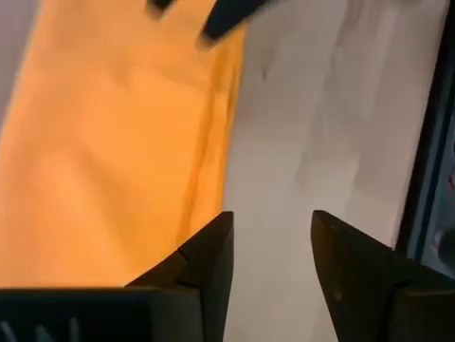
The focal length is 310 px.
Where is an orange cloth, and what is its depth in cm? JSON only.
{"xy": [106, 184], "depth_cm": 21.7}
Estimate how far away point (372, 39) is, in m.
0.27
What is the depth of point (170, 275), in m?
0.06
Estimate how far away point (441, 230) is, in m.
0.25
